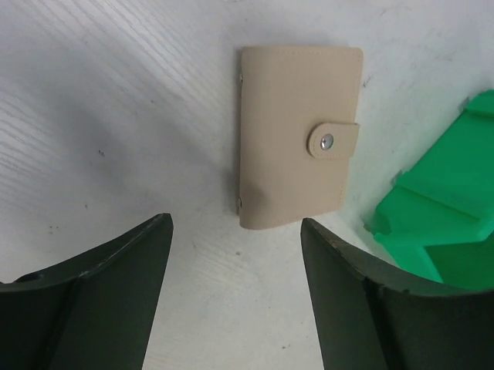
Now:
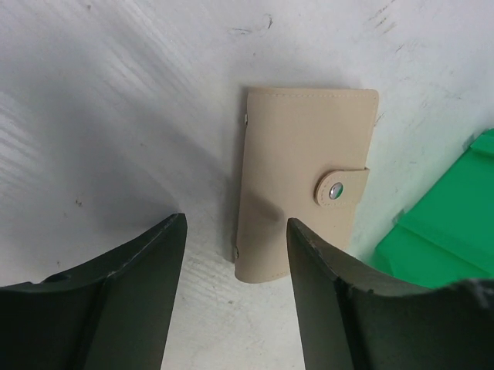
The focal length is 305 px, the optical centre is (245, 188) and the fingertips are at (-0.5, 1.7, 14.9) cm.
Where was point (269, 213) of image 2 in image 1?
[268, 165]
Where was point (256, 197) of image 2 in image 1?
[255, 150]
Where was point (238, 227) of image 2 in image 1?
[240, 179]
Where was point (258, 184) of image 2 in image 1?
[255, 136]
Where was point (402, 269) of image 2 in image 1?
[402, 226]
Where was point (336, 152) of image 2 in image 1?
[324, 106]
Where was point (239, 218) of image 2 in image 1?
[240, 170]
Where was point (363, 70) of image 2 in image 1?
[350, 33]
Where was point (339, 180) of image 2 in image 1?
[329, 132]
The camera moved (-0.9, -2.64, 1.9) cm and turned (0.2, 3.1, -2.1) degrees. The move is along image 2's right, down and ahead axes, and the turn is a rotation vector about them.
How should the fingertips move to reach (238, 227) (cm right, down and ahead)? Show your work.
In image 1: (240, 179)
Lens distortion: small
Without the rotation = (240, 179) rotated by (-0.2, -3.1, 2.1) degrees = (224, 180)
Disparity in y = 180 - 227 = -47 px
Pixels from centre = 180 - 188 = -8 px
Depth = (focal length * move down - pixels from centre * move ahead) / disparity = (305 * (-2.64) - (-8) * 1.9) / (-47) = (-805.2 - (-15.2)) / (-47) = -790 / (-47) = 16.8 cm
Right of the camera = (x - centre x) * depth / focal length = (238 - 245) * 16.8 / 305 = -0.4 cm
Down from the camera = (y - centre y) * depth / focal length = (227 - 188) * 16.8 / 305 = 2.1 cm
Offset = (right, down, depth) - fingertips = (-0.4, 2.1, 16.8) - (-0.5, 1.7, 14.9) = (0.1, 0.4, 1.9) cm
Would closing now pinch that exact spot? maybe
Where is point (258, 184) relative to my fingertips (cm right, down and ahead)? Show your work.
In image 1: (255, 136)
Lens distortion: small
Without the rotation = (255, 136) rotated by (-0.2, -3.1, 2.1) degrees = (240, 137)
Disparity in y = 137 - 184 = -47 px
Pixels from centre = 137 - 188 = -51 px
Depth = (focal length * move down - pixels from centre * move ahead) / disparity = (305 * (-2.64) - (-51) * 1.9) / (-47) = (-805.2 - (-96.9)) / (-47) = -708.3 / (-47) = 15.1 cm
Right of the camera = (x - centre x) * depth / focal length = (258 - 245) * 15.1 / 305 = 0.6 cm
Down from the camera = (y - centre y) * depth / focal length = (184 - 188) * 15.1 / 305 = -0.2 cm
Offset = (right, down, depth) - fingertips = (0.6, -0.2, 15.1) - (-0.5, 1.7, 14.9) = (1.1, -1.9, 0.2) cm
Would closing now pinch that exact spot? no
